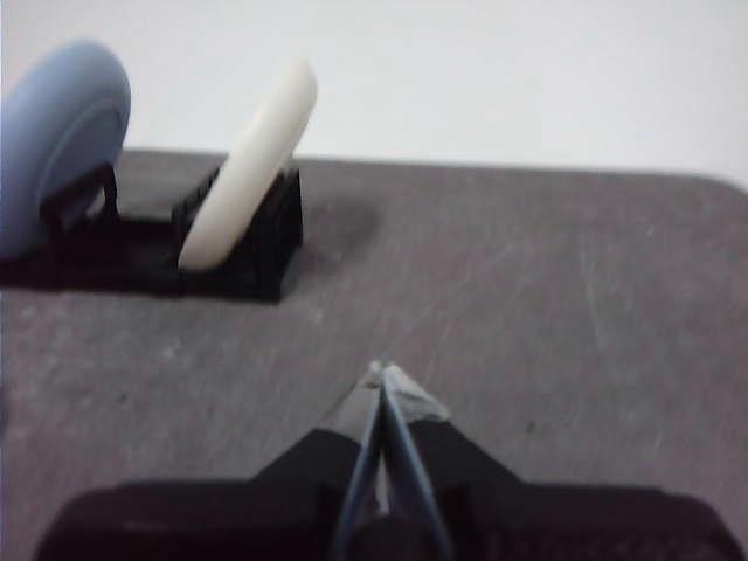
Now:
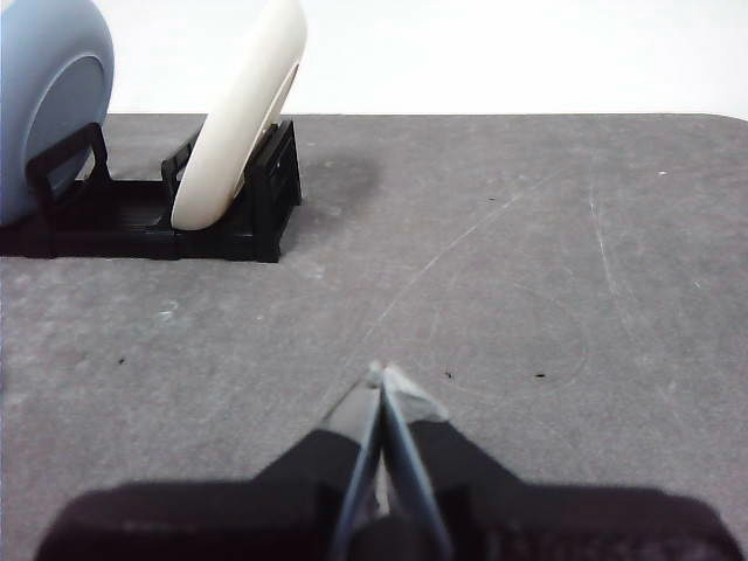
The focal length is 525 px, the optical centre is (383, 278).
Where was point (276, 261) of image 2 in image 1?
[277, 302]
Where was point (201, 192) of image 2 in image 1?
[210, 237]
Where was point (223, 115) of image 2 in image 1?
[237, 166]
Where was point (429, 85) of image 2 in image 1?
[429, 137]
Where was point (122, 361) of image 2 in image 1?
[124, 399]
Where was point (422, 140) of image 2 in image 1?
[421, 189]
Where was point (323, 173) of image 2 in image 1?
[324, 217]
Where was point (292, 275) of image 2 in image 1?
[293, 317]
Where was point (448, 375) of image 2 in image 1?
hidden
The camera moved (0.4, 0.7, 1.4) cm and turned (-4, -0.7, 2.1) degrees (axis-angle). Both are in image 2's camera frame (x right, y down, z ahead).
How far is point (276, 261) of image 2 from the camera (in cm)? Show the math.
Same point in image 1: (277, 302)
Lens distortion: small
Without the rotation = (277, 302) rotated by (4, 0.7, -2.1) degrees = (284, 269)
Shift in x = 284 - 276 = 8 px, too small to triangulate
Depth: about 41.3 cm
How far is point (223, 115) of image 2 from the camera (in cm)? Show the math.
Same point in image 1: (237, 166)
Lens distortion: small
Without the rotation = (237, 166) rotated by (4, 0.7, -2.1) degrees = (237, 133)
Shift in y = 133 - 115 = 18 px
Pixels from centre = 133 - 278 = -145 px
Depth = (focal length * move down - pixels from centre * move ahead) / shift = (525 * 0.7 - (-145) * 1.4) / 18 = (367.5 - (-203)) / 18 = 570.5 / 18 = 31.7 cm
